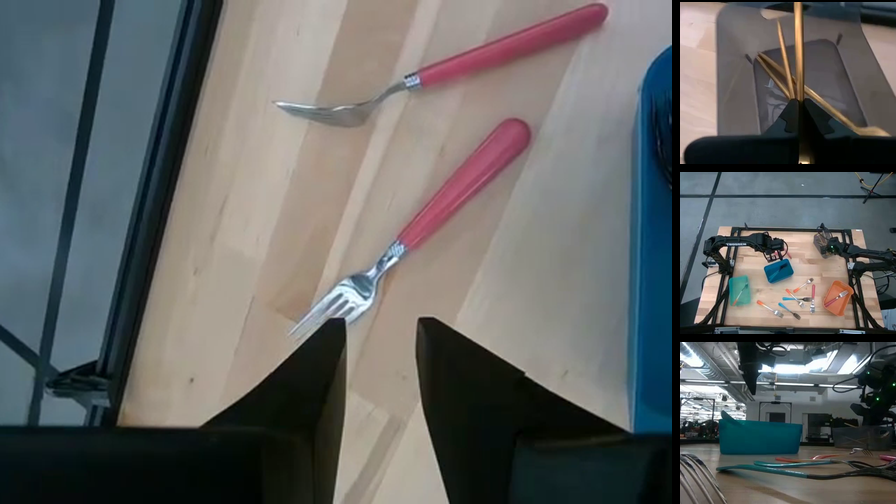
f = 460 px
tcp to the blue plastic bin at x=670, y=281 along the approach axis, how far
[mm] 117 mm.
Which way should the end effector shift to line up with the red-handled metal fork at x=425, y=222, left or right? Right.
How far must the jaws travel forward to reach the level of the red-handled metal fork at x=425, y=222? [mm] 171 mm.
